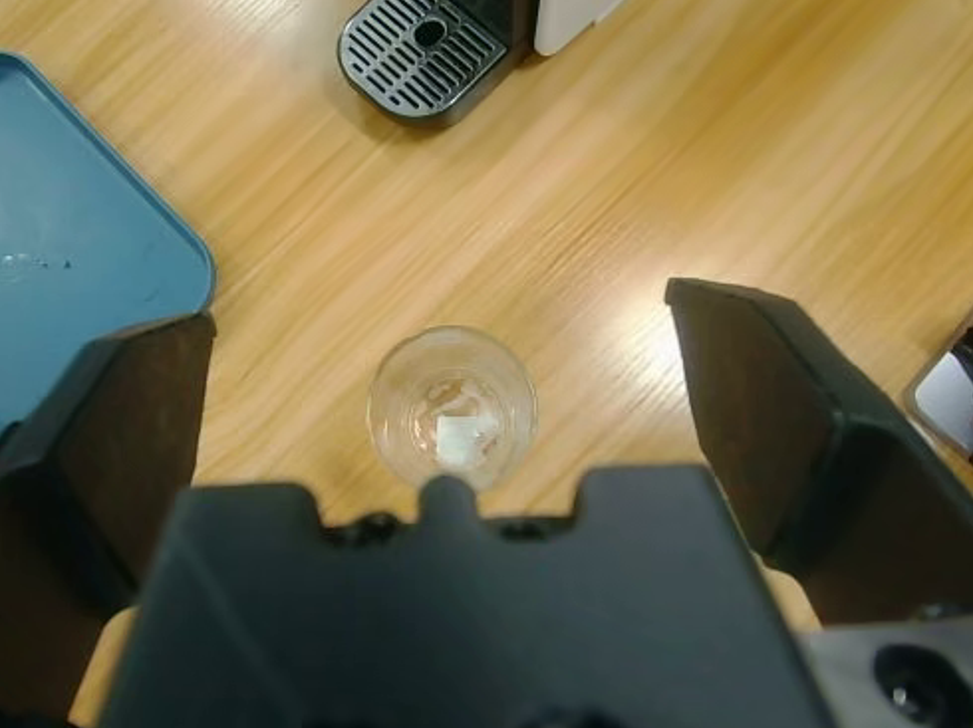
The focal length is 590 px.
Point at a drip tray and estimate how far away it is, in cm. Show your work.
Location: (417, 54)
Endpoints: (361, 9), (473, 102)
Apparent span = √((473 - 361)² + (102 - 9)²) = 146 px
True span ≈ 8.6 cm
Depth = focal length · true span / apparent span = 590 · 8.6 / 146 = 34.8 cm
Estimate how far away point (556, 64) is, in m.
0.361
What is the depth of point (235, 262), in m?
0.349
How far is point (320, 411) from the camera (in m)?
0.330
